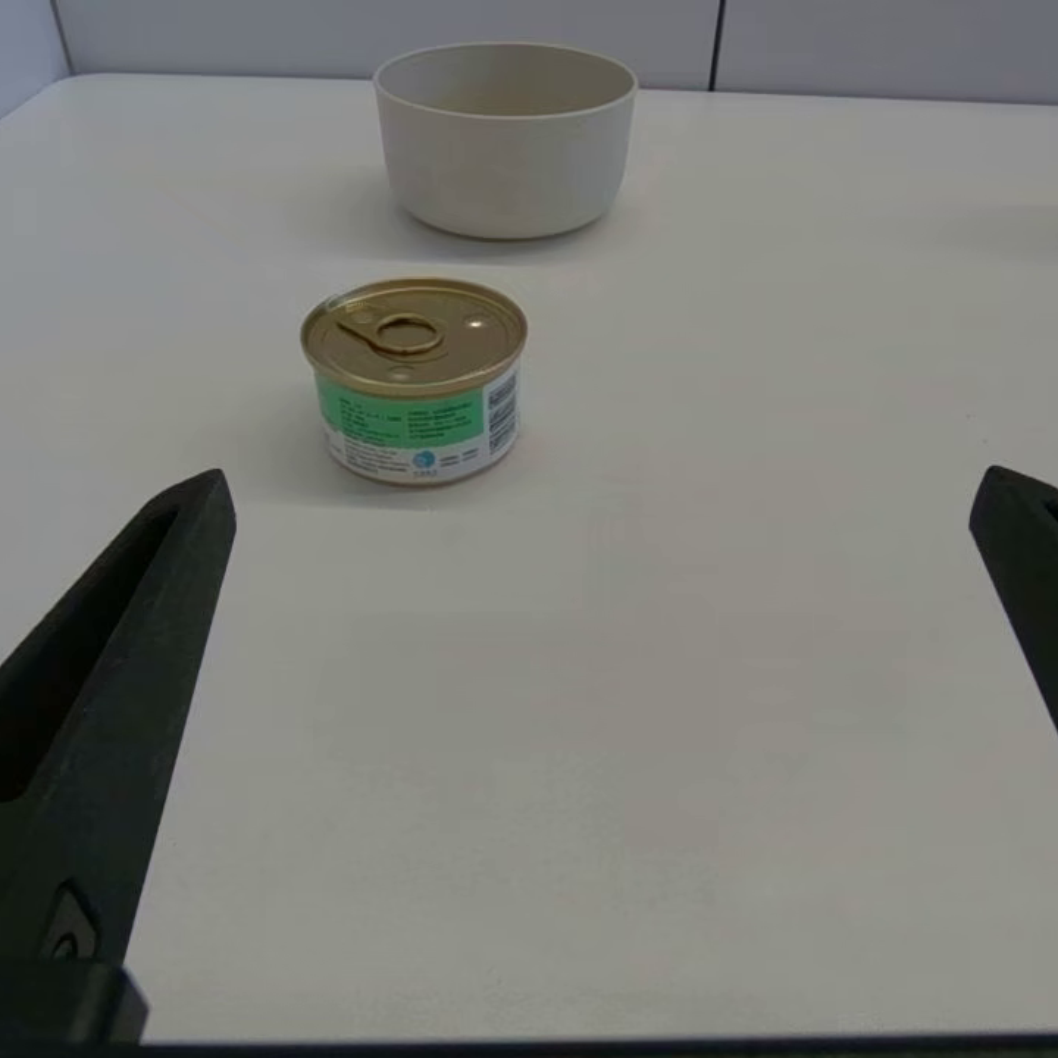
Width of the tin at column 415, row 379 please.
=> 6.0 cm
what depth is the beige bowl at column 504, row 138 at
=> 37.2 cm
In this picture, how far from the camera is the tin at column 415, row 379?
=> 27.2 cm
